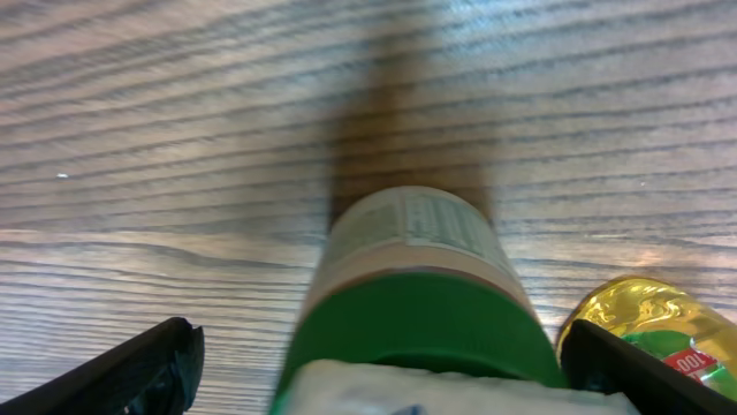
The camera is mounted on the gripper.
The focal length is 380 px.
i need the depth for pixel column 176, row 357
Give it in cm. Round it.
Answer:
9cm
i need the depth for pixel column 401, row 119
Give it in cm. Round it.
Answer:
13cm
How far apart are pixel column 683, row 326 and pixel column 401, row 119 in real space, point to point in cm? Round it.
Answer:
12cm
am i right that pixel column 683, row 326 is further from camera than pixel column 145, row 292
(Y/N)
Answer:
N
Estimate how far from the lens pixel column 333, row 51 is. Give it in cm. Round it.
Answer:
12cm
Of pixel column 109, row 390 and pixel column 42, row 47, which one is farther from the camera?
Answer:
pixel column 42, row 47
If you measured straight from pixel column 333, row 51 to pixel column 42, row 47 with a ruler, what would you get in cm? Round it.
Answer:
10cm
